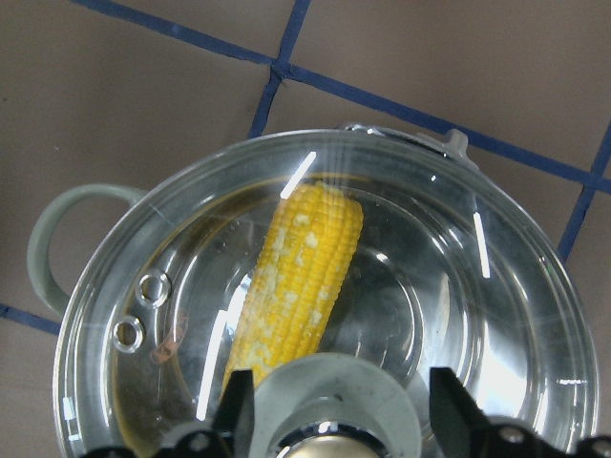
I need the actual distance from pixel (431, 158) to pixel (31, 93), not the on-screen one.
~11.6 inches
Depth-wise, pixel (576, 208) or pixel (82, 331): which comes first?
pixel (82, 331)
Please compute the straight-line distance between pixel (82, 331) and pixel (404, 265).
~7.3 inches
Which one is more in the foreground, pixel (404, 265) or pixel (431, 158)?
pixel (431, 158)
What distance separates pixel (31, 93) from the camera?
~12.6 inches
